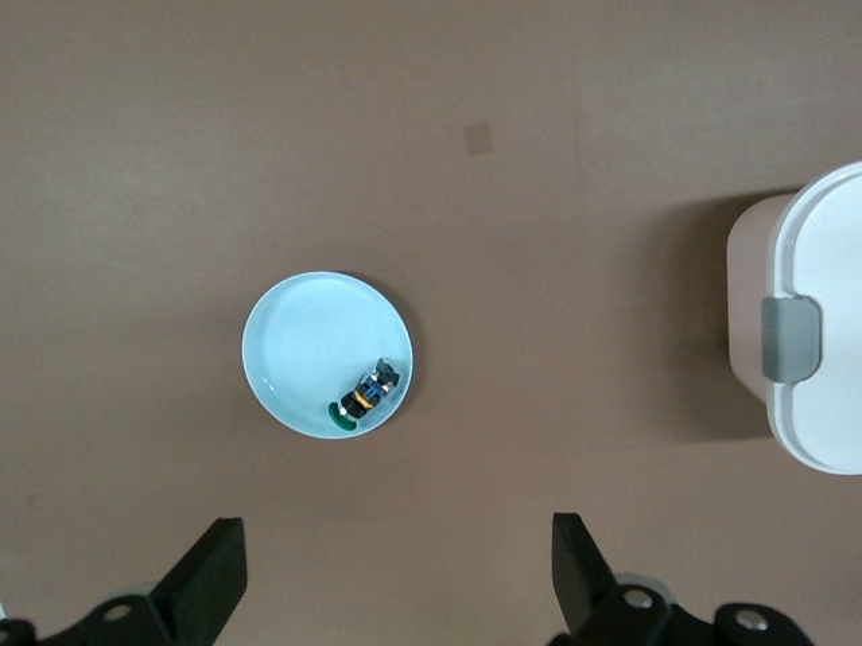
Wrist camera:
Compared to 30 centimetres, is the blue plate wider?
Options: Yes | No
No
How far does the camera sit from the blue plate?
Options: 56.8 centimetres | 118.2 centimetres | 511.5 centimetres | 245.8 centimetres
56.8 centimetres
